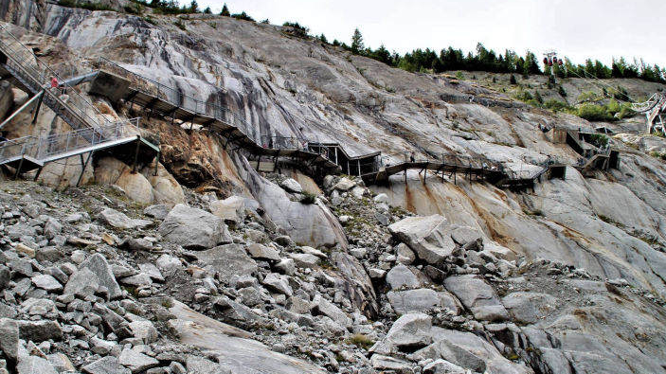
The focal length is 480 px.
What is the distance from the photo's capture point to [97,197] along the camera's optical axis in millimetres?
15468

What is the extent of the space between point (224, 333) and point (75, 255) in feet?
12.1

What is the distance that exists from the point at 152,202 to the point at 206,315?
8608mm

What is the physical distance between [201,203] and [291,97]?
964 inches

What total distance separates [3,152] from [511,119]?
5083cm

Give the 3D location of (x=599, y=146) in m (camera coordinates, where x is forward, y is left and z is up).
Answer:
(54.08, -29.42, 4.50)

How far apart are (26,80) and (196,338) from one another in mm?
15425

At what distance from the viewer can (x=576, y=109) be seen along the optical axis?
80286 mm

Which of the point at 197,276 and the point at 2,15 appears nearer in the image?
the point at 197,276

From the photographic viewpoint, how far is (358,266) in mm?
19182

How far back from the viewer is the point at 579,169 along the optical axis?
4290 centimetres

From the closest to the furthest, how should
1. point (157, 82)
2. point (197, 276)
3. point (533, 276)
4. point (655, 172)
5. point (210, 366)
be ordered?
1. point (210, 366)
2. point (197, 276)
3. point (533, 276)
4. point (157, 82)
5. point (655, 172)

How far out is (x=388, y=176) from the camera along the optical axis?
1309 inches

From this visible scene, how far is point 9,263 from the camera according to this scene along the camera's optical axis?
8.53 meters

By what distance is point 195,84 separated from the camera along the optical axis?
29750mm

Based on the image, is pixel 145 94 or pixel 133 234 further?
pixel 145 94

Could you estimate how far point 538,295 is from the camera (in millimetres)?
18113

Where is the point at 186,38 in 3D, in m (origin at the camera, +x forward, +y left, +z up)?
(42.28, 13.03, 13.18)

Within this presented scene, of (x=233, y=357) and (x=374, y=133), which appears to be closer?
(x=233, y=357)

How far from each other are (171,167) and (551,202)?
2810 centimetres

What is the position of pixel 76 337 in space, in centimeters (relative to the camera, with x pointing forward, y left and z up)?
(725, 396, -232)

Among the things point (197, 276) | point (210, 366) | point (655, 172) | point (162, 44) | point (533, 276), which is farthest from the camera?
point (655, 172)

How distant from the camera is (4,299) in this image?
7.54 metres
